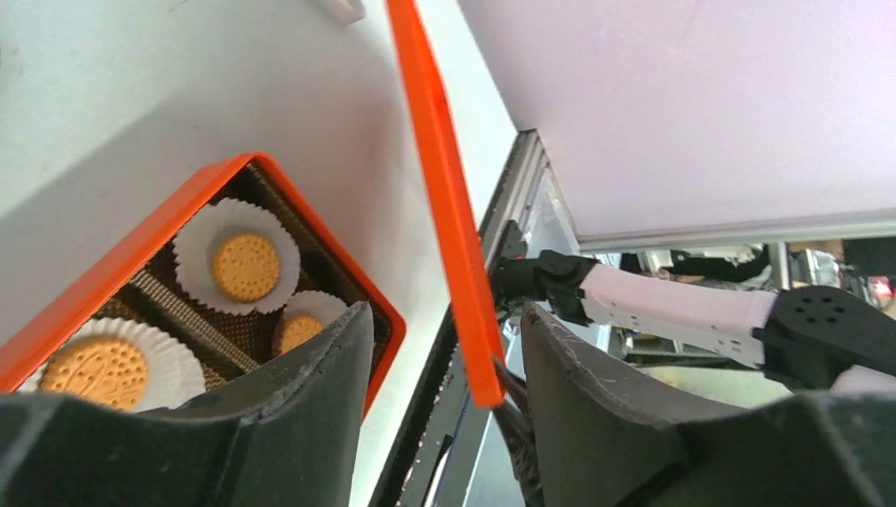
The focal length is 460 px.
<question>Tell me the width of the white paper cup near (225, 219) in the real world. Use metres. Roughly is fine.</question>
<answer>0.09 metres</answer>
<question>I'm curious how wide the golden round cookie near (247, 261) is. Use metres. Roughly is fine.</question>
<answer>0.05 metres</answer>
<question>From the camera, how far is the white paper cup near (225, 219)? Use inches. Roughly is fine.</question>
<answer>12 inches</answer>
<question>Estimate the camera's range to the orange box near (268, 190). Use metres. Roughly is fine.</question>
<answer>0.32 metres</answer>
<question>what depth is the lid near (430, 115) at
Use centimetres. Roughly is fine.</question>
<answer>29 centimetres</answer>
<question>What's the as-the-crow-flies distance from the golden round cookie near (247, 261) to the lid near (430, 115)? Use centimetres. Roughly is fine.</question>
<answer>17 centimetres</answer>
